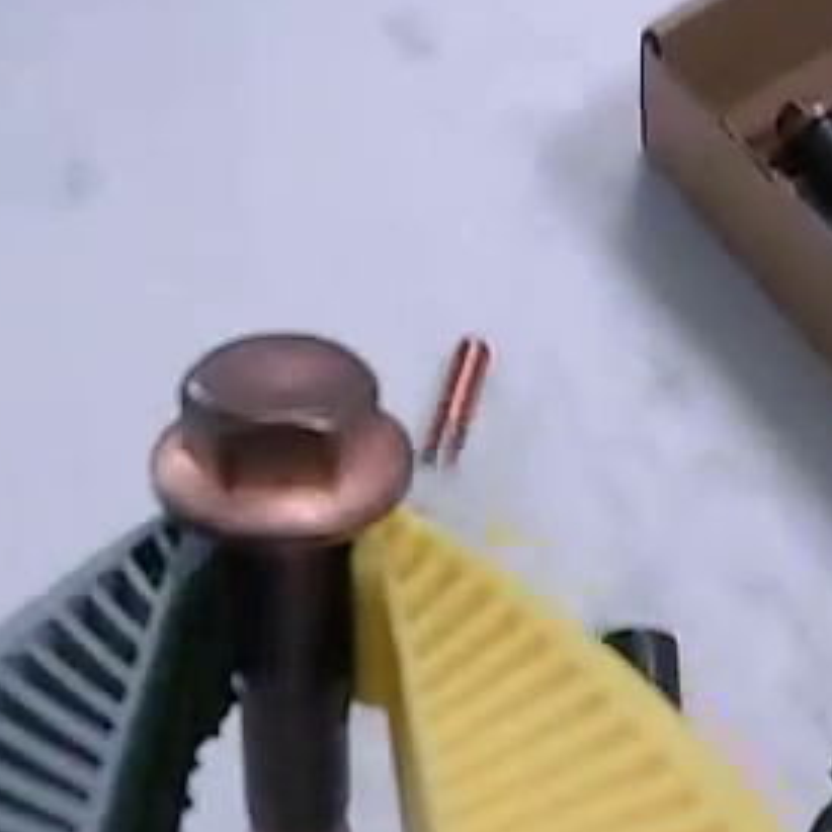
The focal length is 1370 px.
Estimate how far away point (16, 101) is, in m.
0.43
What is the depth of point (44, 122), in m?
0.43
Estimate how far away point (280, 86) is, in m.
0.42
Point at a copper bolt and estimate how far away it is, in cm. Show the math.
Pixel: (466, 378)
Endpoints: (439, 458), (479, 340)
Apparent size = sqrt((479 - 439)^2 + (458 - 340)^2) = 125 px
Actual size ≈ 3.2 cm
Distance from the camera = focal length * actual size / apparent size = 1370 * 3.2 / 125 = 35.1 cm
